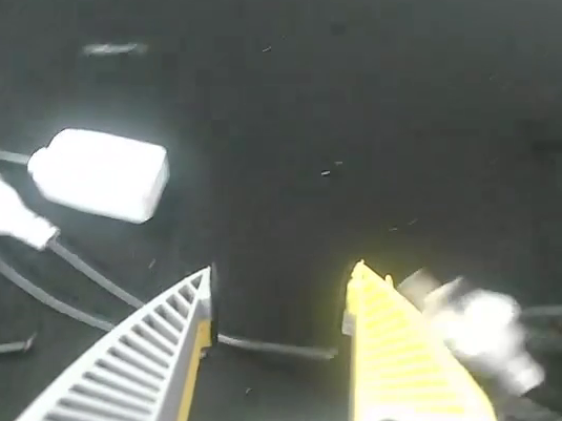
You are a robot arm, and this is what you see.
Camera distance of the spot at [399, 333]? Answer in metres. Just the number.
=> 0.092
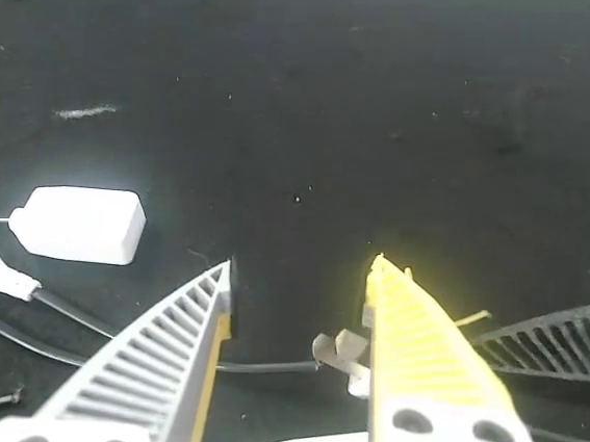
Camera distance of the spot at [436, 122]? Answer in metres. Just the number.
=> 0.302
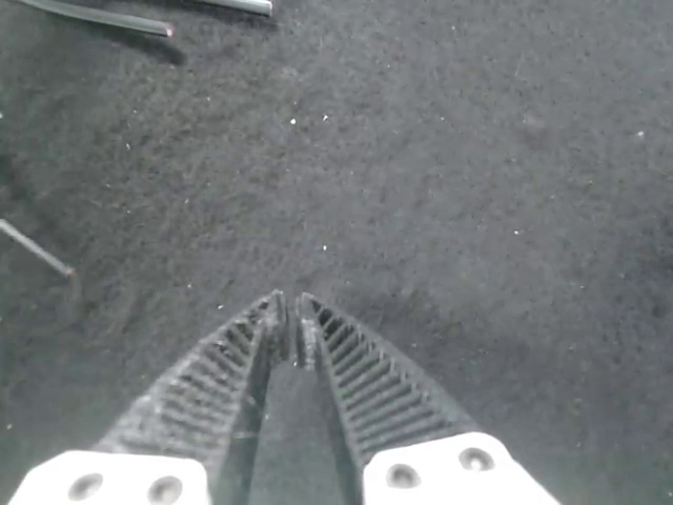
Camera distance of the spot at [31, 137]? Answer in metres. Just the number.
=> 0.159
